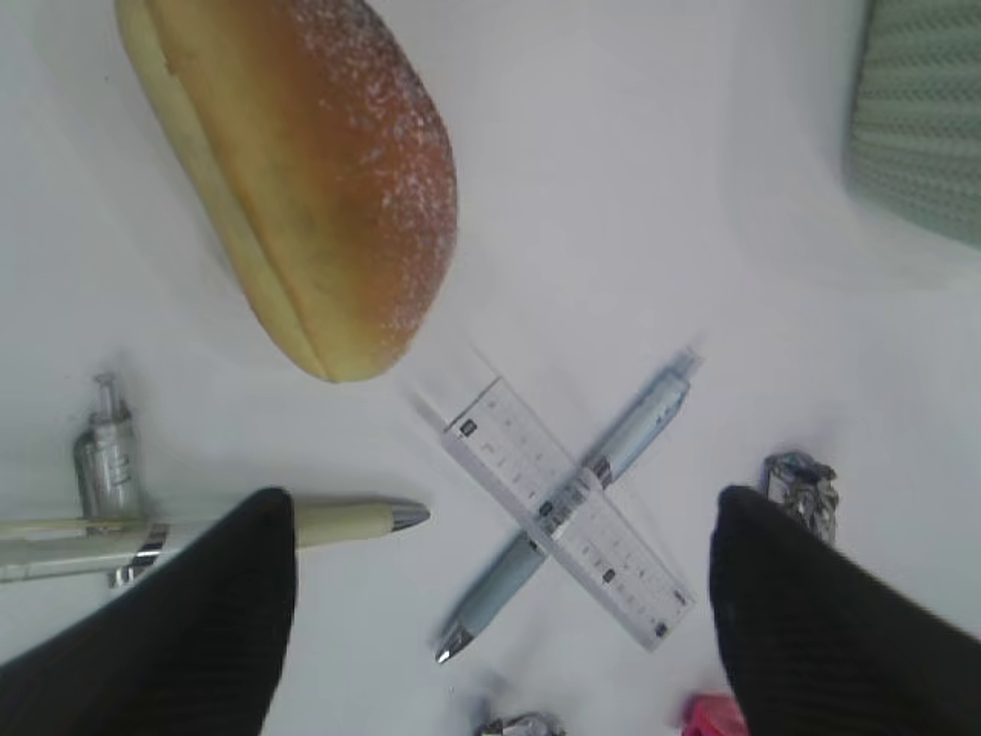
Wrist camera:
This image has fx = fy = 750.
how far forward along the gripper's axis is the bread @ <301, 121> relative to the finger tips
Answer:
approximately 65mm
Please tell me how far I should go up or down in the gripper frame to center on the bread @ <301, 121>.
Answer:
up 59mm
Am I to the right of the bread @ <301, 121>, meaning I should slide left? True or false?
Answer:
true
